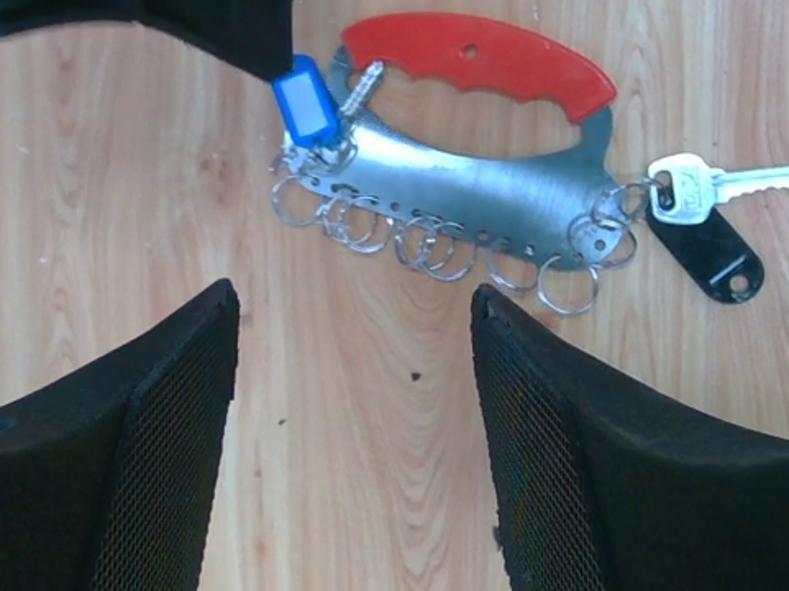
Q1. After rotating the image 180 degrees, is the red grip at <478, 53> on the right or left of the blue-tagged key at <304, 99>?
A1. left

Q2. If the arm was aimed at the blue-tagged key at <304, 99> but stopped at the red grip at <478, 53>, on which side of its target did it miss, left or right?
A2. right

